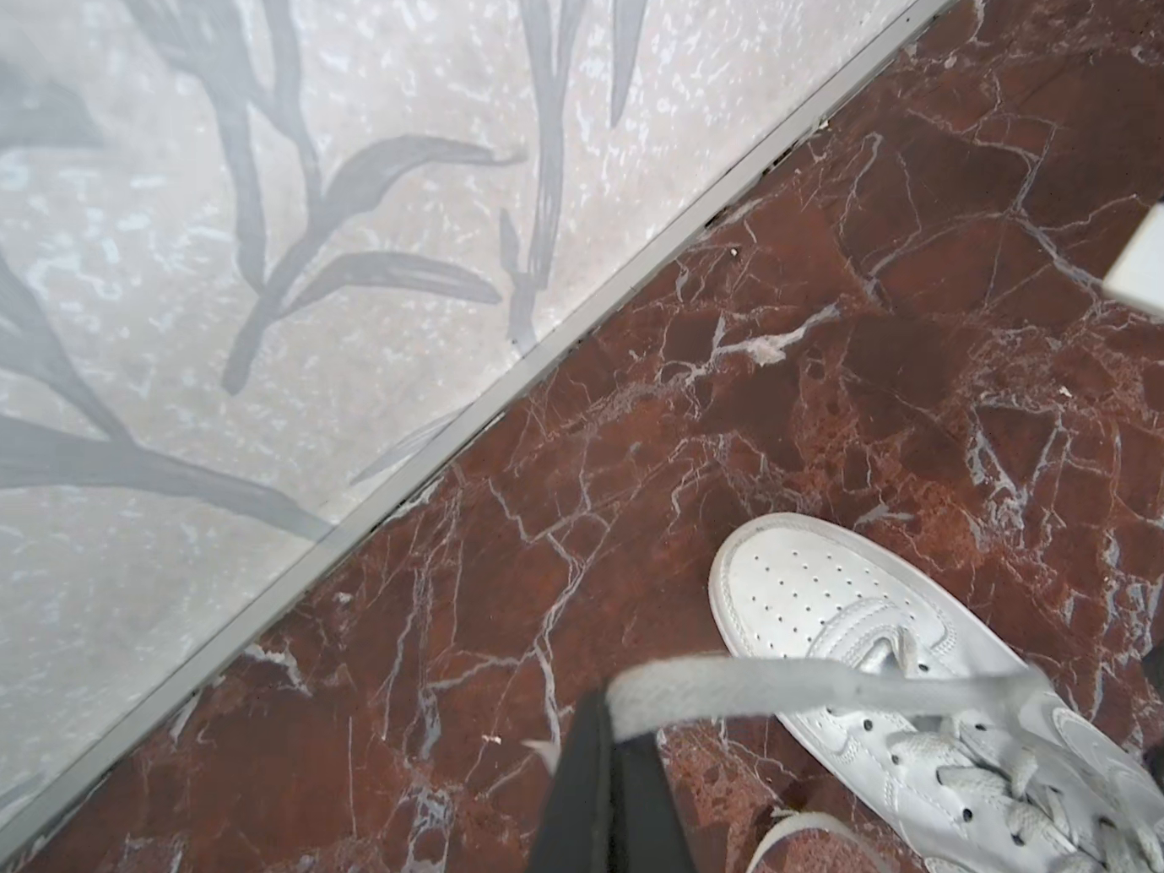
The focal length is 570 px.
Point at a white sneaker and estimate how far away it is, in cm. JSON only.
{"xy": [1035, 816], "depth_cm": 18.5}
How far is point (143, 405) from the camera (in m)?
0.300
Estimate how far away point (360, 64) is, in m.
0.269
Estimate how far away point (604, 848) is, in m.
0.064
